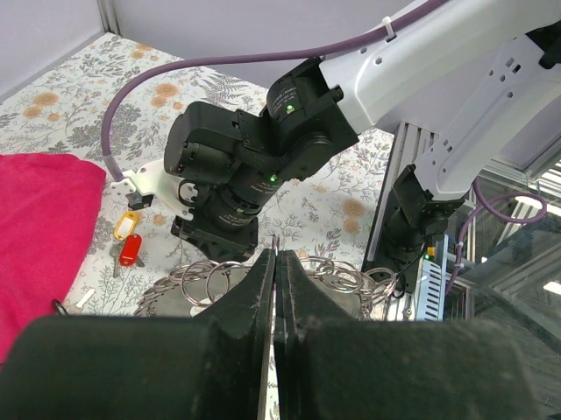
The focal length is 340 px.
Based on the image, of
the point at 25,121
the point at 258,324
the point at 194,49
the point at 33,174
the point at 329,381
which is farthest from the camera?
the point at 194,49

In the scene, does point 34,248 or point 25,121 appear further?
point 25,121

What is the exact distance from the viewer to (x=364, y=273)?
20.51 inches

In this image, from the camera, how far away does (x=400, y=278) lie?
521 mm

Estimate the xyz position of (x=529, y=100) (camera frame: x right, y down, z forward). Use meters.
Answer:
(0.240, -0.112, 0.328)

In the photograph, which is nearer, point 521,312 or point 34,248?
point 34,248

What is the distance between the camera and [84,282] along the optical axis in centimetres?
45.3

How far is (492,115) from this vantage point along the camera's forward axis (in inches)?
13.98

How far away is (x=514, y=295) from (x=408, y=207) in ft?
1.437

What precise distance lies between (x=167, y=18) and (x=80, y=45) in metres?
0.203

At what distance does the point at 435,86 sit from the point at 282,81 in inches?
20.30

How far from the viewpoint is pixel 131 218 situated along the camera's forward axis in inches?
20.18

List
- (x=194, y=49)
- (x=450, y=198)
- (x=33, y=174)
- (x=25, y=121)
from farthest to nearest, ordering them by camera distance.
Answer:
(x=194, y=49), (x=25, y=121), (x=33, y=174), (x=450, y=198)

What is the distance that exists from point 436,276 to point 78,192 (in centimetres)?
56.7

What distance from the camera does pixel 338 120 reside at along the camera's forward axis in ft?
0.922

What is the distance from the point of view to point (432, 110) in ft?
2.384

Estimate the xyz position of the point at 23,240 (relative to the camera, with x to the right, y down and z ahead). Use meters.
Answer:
(-0.350, 0.035, 0.454)

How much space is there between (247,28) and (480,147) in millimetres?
558

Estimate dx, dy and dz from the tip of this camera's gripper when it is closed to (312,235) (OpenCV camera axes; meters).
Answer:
(0.052, 0.016, 0.404)

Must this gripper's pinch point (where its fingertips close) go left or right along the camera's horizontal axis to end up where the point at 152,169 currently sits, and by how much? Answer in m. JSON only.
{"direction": "left", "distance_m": 0.137}

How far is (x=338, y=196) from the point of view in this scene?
0.609 m

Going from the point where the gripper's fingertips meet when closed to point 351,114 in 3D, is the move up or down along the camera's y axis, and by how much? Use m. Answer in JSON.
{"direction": "up", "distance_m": 0.101}

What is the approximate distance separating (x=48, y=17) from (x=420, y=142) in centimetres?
80.8

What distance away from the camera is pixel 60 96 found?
0.646m

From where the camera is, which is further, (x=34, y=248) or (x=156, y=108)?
(x=156, y=108)

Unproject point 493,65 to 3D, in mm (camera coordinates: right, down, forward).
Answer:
(218, -154, 347)

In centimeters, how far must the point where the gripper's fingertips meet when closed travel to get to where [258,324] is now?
7.8
